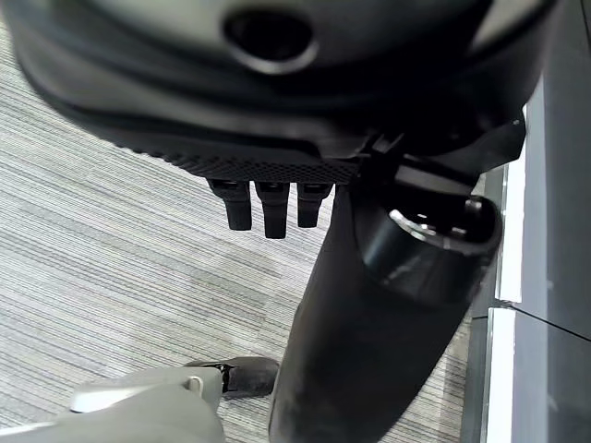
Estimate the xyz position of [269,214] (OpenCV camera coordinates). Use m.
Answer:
(-0.024, -0.011, 0.170)

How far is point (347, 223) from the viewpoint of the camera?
0.09 metres

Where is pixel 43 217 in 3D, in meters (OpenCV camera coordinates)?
(-0.526, -0.030, 0.554)

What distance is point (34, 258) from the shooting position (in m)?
0.53

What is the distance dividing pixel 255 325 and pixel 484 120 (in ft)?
1.90

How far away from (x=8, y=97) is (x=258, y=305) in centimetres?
72.7

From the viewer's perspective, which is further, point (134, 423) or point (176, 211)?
point (176, 211)

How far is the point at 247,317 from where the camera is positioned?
0.58 m

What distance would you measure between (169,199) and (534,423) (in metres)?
0.81

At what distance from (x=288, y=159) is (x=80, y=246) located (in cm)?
65.5

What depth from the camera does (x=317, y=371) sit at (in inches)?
4.03

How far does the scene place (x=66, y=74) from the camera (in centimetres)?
4.9

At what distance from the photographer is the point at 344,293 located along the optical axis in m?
0.09

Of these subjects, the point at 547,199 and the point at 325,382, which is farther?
the point at 547,199

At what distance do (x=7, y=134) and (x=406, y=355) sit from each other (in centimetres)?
87.3

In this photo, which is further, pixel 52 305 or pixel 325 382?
pixel 52 305

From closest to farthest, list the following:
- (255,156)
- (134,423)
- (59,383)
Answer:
1. (255,156)
2. (134,423)
3. (59,383)

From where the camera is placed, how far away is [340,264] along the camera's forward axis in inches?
3.54

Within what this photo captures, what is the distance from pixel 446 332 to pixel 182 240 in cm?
60.1

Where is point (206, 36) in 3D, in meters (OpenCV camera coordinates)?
(-0.016, -0.031, 0.045)

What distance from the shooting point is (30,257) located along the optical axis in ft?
1.73

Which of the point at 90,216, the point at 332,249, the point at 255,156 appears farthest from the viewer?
the point at 90,216

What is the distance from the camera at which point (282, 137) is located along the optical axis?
0.209 ft
